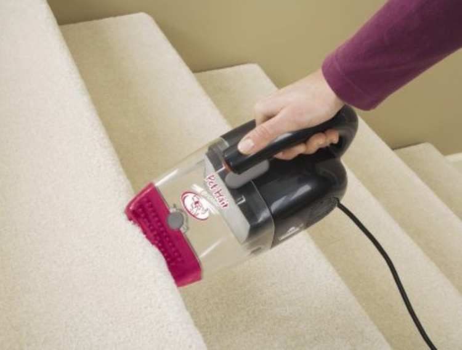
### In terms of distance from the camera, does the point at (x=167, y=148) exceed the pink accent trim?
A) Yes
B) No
A

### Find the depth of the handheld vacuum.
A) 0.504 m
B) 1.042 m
B

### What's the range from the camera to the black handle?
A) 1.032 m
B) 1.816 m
A

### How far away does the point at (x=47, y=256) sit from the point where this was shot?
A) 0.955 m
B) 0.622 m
A

